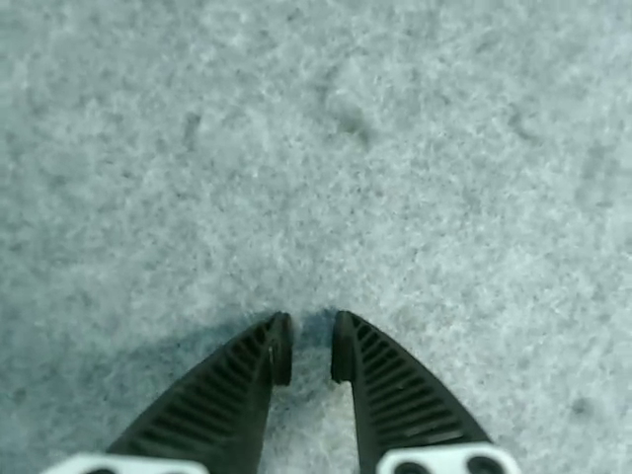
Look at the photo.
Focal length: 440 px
The camera is separated from the spot at (440, 138) by 12.8 centimeters.
The camera sees the spot at (612, 130) at a depth of 13.7 centimeters.
The spot at (114, 307) is at a depth of 11.2 centimeters.
The z-distance from the camera to the spot at (589, 454) is 13.5 centimeters.
